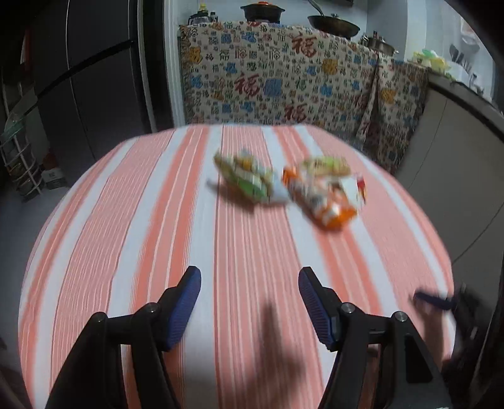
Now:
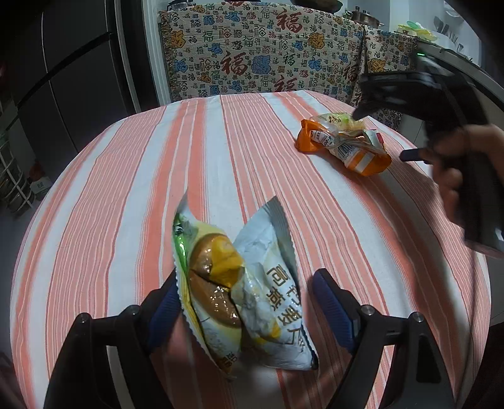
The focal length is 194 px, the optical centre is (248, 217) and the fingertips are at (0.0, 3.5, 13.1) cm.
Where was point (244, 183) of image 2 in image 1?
[222, 223]
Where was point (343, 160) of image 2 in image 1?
[312, 211]
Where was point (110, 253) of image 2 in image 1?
[114, 264]
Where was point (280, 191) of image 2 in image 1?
[248, 233]
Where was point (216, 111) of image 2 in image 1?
[215, 144]
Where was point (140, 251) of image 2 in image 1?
[137, 269]
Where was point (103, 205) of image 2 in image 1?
[112, 222]
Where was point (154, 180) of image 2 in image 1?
[154, 208]
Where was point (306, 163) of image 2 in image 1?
[279, 209]
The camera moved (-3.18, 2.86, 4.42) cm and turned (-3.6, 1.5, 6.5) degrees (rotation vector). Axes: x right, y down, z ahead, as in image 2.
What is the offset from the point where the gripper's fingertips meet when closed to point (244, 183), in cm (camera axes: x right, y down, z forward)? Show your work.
Match in image 1: (222, 223)
Lens distortion: small
Without the rotation = (222, 223) rotated by (3.6, -1.5, -6.5) degrees = (217, 214)
Disparity in y = 214 - 183 = 31 px
Pixels from centre = 214 - 217 = -3 px
Depth = (focal length * move down - pixels from centre * move ahead) / disparity = (194 * 2.86 - (-3) * 4.42) / 31 = (554.84 - (-13.26)) / 31 = 568.1 / 31 = 18.3 cm
Right of the camera = (x - centre x) * depth / focal length = (244 - 248) * 18.3 / 194 = -0.4 cm
Down from the camera = (y - centre y) * depth / focal length = (183 - 217) * 18.3 / 194 = -3.2 cm
Offset = (right, down, depth) - fingertips = (-0.4, -3.2, 18.3) - (0.0, 3.5, 13.1) = (-0.4, -6.7, 5.2) cm
Between the fingers? no
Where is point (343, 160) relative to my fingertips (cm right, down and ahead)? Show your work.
Match in image 1: (312, 211)
Lens distortion: too large to triangulate
Depth by eye ≈ 18.2 cm
Right of the camera ≈ 10.2 cm
Down from the camera ≈ -6.0 cm
Offset = (right, down, depth) - fingertips = (10.2, -6.0, 18.2) - (0.0, 3.5, 13.1) = (10.2, -9.5, 5.1) cm
Between the fingers? no
